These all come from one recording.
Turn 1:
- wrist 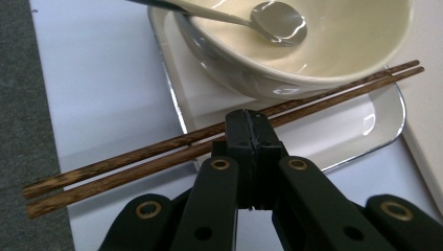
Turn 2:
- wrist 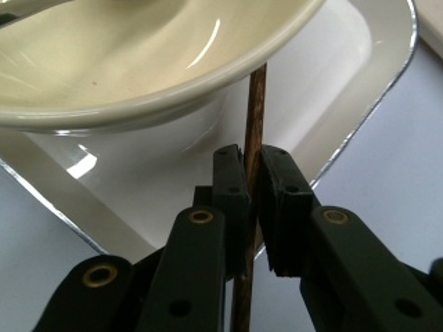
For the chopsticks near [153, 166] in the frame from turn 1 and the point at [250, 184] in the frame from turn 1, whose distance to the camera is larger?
chopsticks near [153, 166] in the frame from turn 1

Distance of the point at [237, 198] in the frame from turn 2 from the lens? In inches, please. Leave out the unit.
3.0

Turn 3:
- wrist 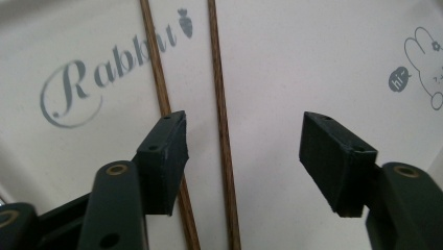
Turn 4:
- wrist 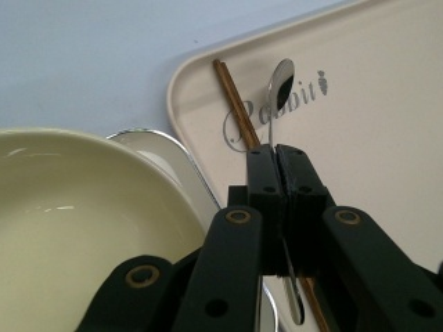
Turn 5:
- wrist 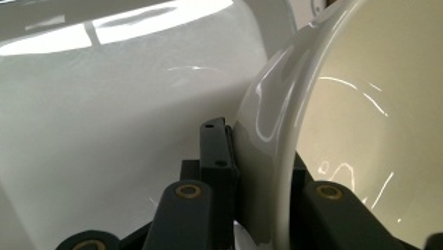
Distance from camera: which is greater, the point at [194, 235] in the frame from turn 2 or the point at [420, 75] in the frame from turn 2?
point at [420, 75] in the frame from turn 2

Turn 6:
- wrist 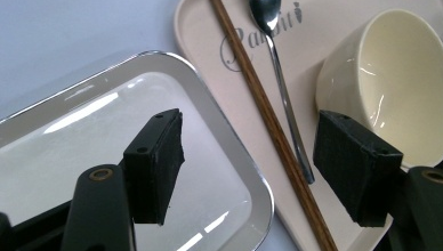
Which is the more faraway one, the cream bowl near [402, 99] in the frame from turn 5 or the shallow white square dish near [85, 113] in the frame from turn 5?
cream bowl

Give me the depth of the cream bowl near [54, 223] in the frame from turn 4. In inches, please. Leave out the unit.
5.9

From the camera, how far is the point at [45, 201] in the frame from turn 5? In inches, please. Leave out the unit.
4.7

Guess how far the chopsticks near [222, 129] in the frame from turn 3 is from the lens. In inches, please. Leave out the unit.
5.6

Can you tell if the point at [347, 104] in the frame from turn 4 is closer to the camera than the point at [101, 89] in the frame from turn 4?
No.

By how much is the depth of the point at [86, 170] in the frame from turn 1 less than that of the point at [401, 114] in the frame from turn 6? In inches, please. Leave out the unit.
4.8

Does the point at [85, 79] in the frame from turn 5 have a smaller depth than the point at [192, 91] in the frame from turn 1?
Yes.

